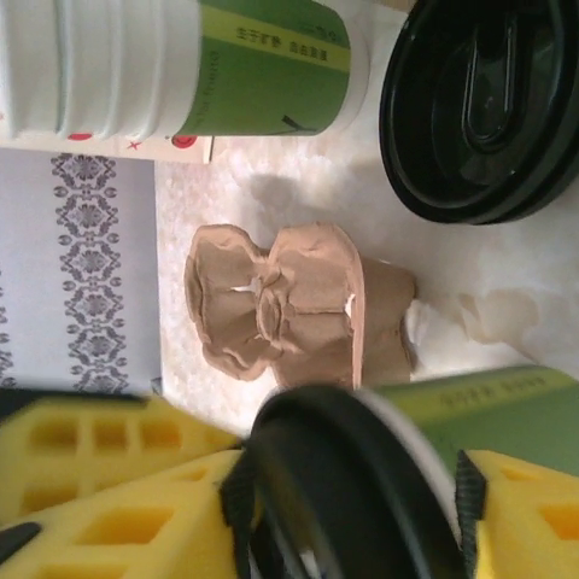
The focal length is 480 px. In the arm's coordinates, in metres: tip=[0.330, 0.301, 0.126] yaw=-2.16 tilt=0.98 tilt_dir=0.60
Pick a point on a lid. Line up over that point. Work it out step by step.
Lid: pixel (498, 99)
Spot straight below the gripper: (370, 468)
Offset right in the picture ≈ -0.039 m, ignoring height (the point only appears right of the landing spot because of the viewpoint)
Offset up in the picture ≈ 0.093 m
Picture right, in the arm's axes = (cos(yaw), sin(yaw)) = (cos(-2.16), sin(-2.16)) = (-0.556, -0.831)
Picture up, in the arm's axes = (-sin(yaw), cos(yaw)) = (0.831, -0.556)
Move = offset right * picture right + offset up * picture up = -0.039 * (-0.556, -0.831) + 0.093 * (0.831, -0.556) = (0.099, -0.019) m
Target = tip + move = (0.330, 0.301) + (0.099, -0.019) = (0.429, 0.282) m
Length of the move = sqrt(0.099^2 + (-0.019)^2) = 0.101 m
Already lined up (within 0.02 m)? 0.101 >= 0.02, so no
